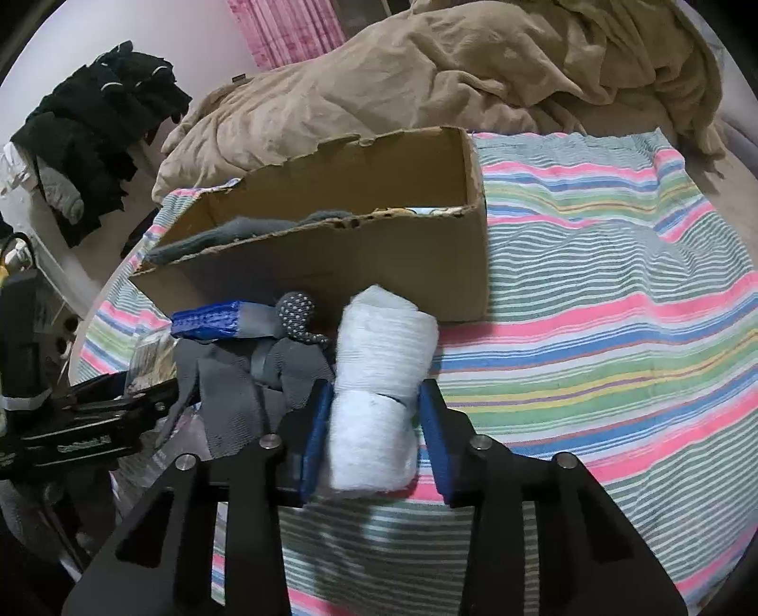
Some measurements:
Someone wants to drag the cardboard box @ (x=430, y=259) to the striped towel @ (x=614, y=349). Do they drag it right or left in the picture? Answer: Right.
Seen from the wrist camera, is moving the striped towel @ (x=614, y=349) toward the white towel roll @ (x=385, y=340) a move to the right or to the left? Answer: Left.
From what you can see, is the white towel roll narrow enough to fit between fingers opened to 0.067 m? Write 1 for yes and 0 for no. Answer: 1
